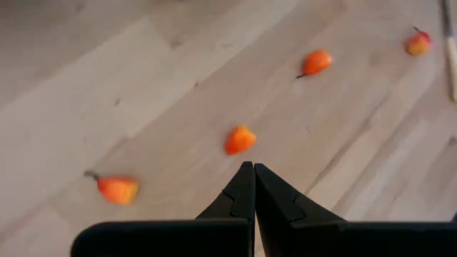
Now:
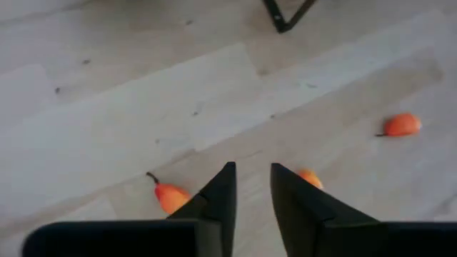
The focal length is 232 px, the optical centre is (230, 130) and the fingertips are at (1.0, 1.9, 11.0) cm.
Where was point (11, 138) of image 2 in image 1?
out of view
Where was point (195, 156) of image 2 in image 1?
[129, 144]
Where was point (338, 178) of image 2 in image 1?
[269, 126]
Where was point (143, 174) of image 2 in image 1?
[82, 174]
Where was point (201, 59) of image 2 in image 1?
[107, 45]
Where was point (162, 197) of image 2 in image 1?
[106, 191]
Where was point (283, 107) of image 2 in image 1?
[204, 73]
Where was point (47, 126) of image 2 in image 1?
out of view
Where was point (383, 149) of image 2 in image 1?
[304, 89]
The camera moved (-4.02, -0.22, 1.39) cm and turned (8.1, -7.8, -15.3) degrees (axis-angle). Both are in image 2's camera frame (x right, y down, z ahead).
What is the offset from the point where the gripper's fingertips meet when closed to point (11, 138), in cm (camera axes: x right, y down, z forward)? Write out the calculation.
Match in image 1: out of view, so can't triangulate
Estimated depth ≈ 20.1 cm
Right of the camera ≈ -19.3 cm
Down from the camera ≈ 0.7 cm
Offset = (right, down, depth) − fingertips = (-19.3, 0.7, 20.1) − (1.0, 1.9, 11.0) = (-20.3, -1.2, 9.1) cm
Is that point where the fingertips would close? no
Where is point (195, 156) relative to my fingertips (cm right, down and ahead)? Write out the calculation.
Match in image 1: (129, 144)
Lens distortion: small
With the camera's turn undone = (129, 144) rotated by (-8.1, 7.8, 15.3) degrees = (159, 153)
Parallax in x = 159 − 195 = -36 px
Pixels from centre = 159 − 230 = -71 px
Depth = (focal length × move right − pixels from centre × move ahead) ÷ parallax = (232 × (-4.02) − (-71) × 1.39) ÷ (-36) = (-932.64 − (-98.69)) ÷ (-36) = -833.95 ÷ (-36) = 23.2 cm
Right of the camera = (x − centre x) × depth ÷ focal length = (195 − 230) × 23.2 ÷ 232 = -3.5 cm
Down from the camera = (y − centre y) × depth ÷ focal length = (156 − 130) × 23.2 ÷ 232 = 2.6 cm
Offset = (right, down, depth) − fingertips = (-3.5, 2.6, 23.2) − (1.0, 1.9, 11.0) = (-4.5, 0.7, 12.2) cm
Is that point where the fingertips would close? no
